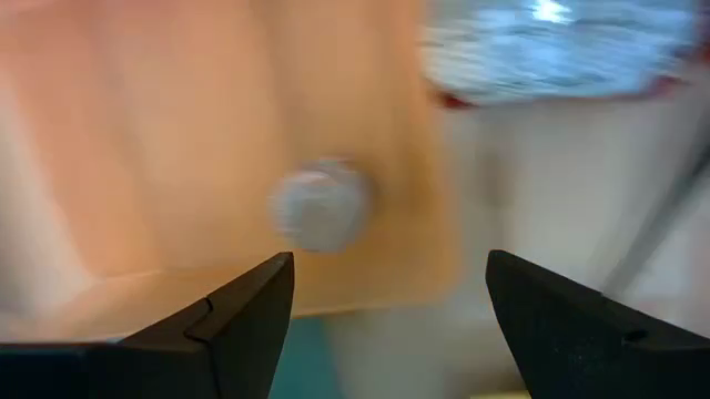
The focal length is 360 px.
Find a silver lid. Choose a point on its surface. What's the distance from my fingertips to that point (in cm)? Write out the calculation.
Where the fingertips would meet: pixel (391, 265), depth ≈ 11.0 cm
Silver lid: pixel (321, 205), depth ≈ 14.9 cm
Ahead = object depth - fingertip depth = 14.9 - 11.0 = 3.9 cm
Right of the fingertips ≈ -2.5 cm
Down from the fingertips ≈ -1.8 cm
Distance = sqrt(ahead^2 + right^2 + down^2) = sqrt(3.9^2 + (-2.5)^2 + (-1.8)^2) = 5.0 cm
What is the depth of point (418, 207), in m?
0.208
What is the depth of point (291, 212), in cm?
15.0
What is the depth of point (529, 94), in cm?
14.4
